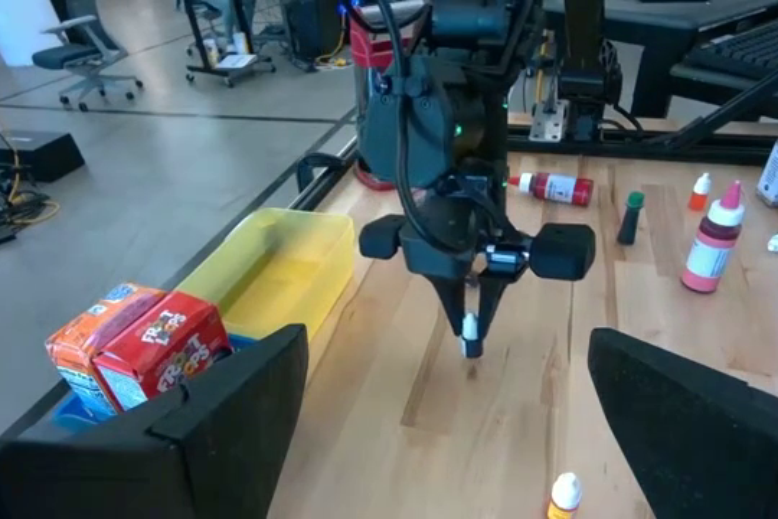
Does the tiny bottle at (722, 224) sit on the left-hand side of the gripper in this picture? Answer yes or no. no
how much to nudge the hand left or right for the red box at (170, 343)
I need it in cm. 16.6 to the left
From this vantage point, how far off is the red box? I need it in cm. Just the number. 30.4
